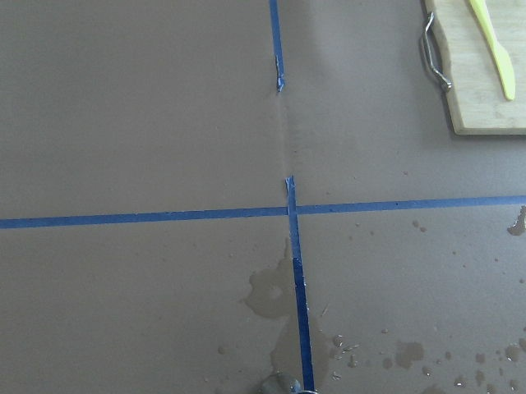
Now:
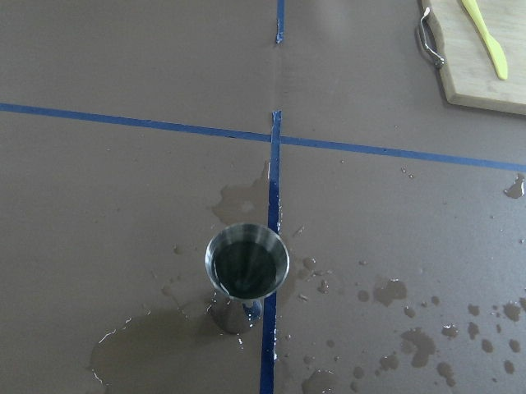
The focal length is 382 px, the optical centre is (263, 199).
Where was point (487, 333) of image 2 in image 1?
[492, 378]
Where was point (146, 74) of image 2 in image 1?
[152, 154]
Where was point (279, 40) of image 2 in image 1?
[281, 86]
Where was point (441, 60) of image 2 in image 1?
[448, 84]
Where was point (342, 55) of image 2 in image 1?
[346, 91]
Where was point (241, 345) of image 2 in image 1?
out of view
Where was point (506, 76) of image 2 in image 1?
[514, 96]
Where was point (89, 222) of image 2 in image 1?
[138, 336]
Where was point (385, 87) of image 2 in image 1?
[392, 125]
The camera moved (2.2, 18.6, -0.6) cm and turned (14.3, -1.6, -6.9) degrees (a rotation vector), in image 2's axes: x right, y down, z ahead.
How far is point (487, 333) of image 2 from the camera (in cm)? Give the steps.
In image 1: (492, 378)
Lens distortion: small
Without the rotation = (492, 378) rotated by (-14.3, 1.6, 6.9) degrees = (517, 553)
Parallax in y = 553 - 333 = 220 px
Pixels from centre = 553 - 199 = 354 px
Depth = (focal length * move down - pixels from centre * move ahead) / parallax = (382 * 18.6 - 354 * (-0.6)) / 220 = (7105.2 - (-212.4)) / 220 = 7317.6 / 220 = 33.3 cm
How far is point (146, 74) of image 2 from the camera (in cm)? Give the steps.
In image 1: (152, 154)
Lens distortion: small
Without the rotation = (152, 154) rotated by (-14.3, 1.6, 6.9) degrees = (164, 237)
Parallax in y = 237 - 74 = 163 px
Pixels from centre = 237 - 199 = 38 px
Depth = (focal length * move down - pixels from centre * move ahead) / parallax = (382 * 18.6 - 38 * (-0.6)) / 163 = (7105.2 - (-22.8)) / 163 = 7128 / 163 = 43.7 cm
